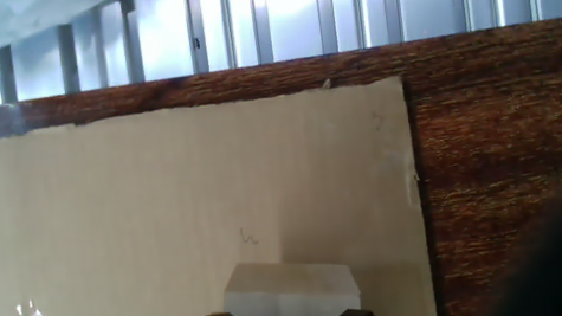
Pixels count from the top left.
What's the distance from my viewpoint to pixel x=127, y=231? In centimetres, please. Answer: approx. 32.0cm
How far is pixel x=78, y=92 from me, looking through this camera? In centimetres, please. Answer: approx. 33.0cm
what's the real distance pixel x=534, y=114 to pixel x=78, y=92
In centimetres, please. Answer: approx. 27.3cm
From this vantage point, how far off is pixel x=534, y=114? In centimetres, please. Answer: approx. 31.3cm
